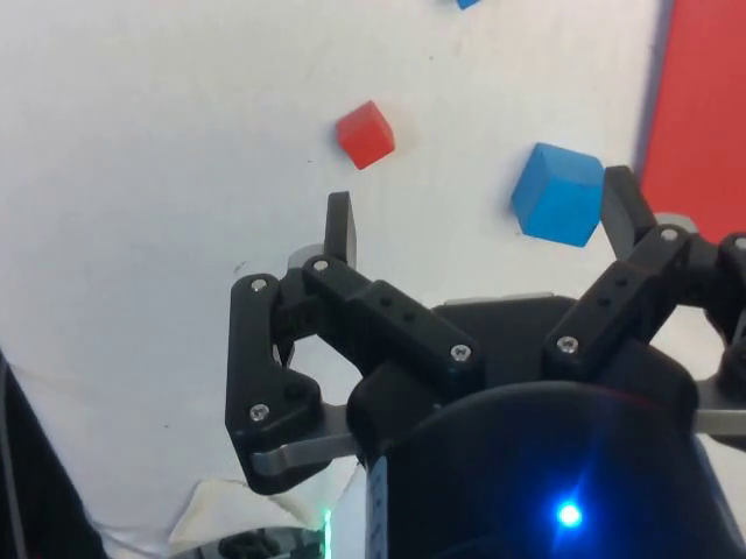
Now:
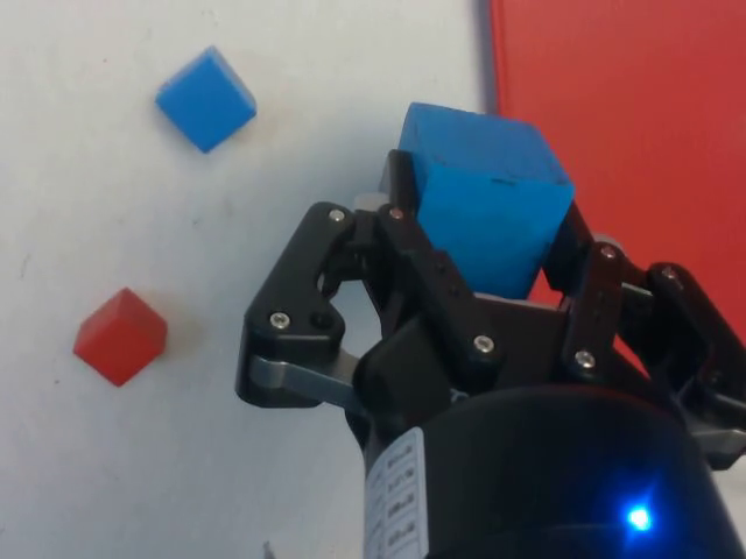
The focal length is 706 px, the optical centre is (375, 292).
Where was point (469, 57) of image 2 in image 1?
out of view
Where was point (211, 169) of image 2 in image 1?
[453, 20]
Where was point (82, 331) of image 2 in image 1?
[338, 126]
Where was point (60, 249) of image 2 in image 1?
[335, 64]
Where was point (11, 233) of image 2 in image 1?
[306, 47]
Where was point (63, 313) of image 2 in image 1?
[325, 112]
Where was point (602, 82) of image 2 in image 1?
out of view
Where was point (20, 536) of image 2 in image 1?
[255, 267]
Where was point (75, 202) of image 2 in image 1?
[354, 31]
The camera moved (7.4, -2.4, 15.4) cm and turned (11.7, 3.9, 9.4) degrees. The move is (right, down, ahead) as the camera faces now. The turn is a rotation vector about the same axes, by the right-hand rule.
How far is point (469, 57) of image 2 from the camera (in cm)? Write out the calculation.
Same point in image 1: out of view, so can't triangulate
Depth ≈ 32.8 cm
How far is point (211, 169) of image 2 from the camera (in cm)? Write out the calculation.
Same point in image 1: (453, 20)
Lens distortion: small
Without the rotation = (453, 20) rotated by (-11.7, -3.9, -9.4) degrees = (370, 171)
Disparity in x = 370 − 211 = 159 px
Pixels from centre = 370 − 375 = -5 px
Depth = (focal length × move right − pixels from centre × move ahead) / disparity = (706 × 7.4 − (-5) × 15.4) / 159 = (5224.4 − (-77)) / 159 = 5301.4 / 159 = 33.3 cm
